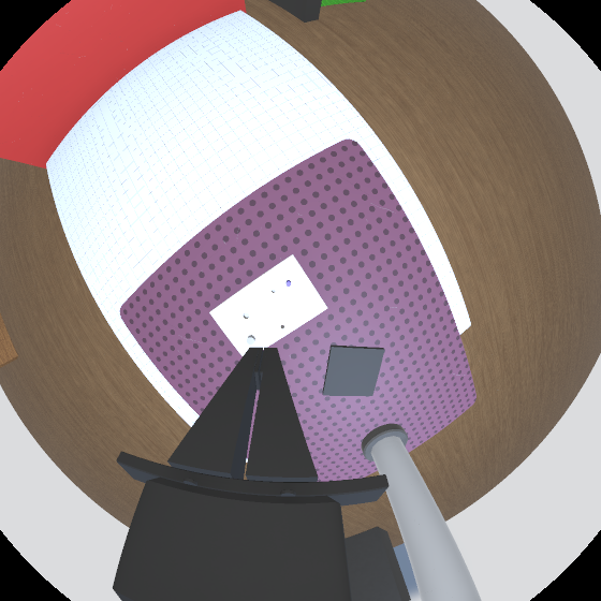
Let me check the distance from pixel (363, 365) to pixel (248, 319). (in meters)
0.18 metres

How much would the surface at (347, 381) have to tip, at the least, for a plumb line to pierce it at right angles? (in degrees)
0°

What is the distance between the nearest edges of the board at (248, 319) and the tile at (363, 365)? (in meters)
0.05 metres

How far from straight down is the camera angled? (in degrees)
12°

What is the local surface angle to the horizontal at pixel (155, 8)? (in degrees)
90°

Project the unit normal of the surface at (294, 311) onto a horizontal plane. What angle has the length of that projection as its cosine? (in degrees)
90°

